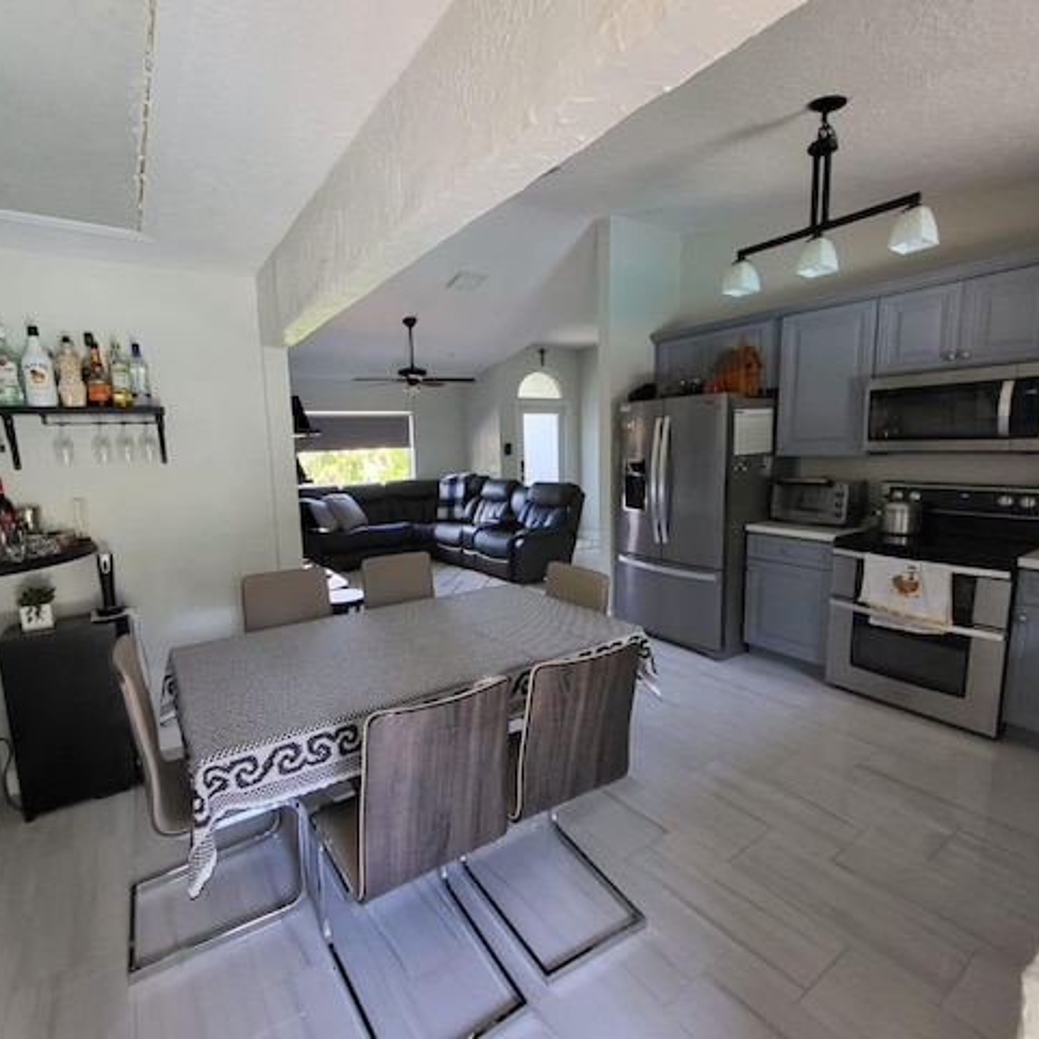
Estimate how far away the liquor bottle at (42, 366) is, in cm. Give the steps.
Endpoints: (32, 324), (43, 407)
Real span ≈ 33.3 cm
Span in pixels = √((43 − 32)² + (407 − 324)²) = 84 px
Focal length ≈ 570 px
Depth = focal length × real span ÷ span in pixels = 570 × 33.3 ÷ 84 = 226.0 cm
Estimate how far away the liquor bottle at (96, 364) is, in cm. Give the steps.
Endpoints: (90, 331), (100, 406)
Real span ≈ 31.6 cm
Span in pixels = √((100 − 90)² + (406 − 331)²) = 76 px
Depth = focal length × real span ÷ span in pixels = 570 × 31.6 ÷ 76 = 237.0 cm
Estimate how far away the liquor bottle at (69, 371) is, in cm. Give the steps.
Endpoints: (66, 334), (74, 408)
Real span ≈ 30.1 cm
Span in pixels = √((74 − 66)² + (408 − 334)²) = 74 px
Depth = focal length × real span ÷ span in pixels = 570 × 30.1 ÷ 74 = 231.9 cm
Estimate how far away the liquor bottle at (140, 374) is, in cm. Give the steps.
Endpoints: (134, 338), (142, 403)
Real span ≈ 28.6 cm
Span in pixels = √((142 − 134)² + (403 − 338)²) = 65 px
Depth = focal length × real span ÷ span in pixels = 570 × 28.6 ÷ 65 = 250.8 cm
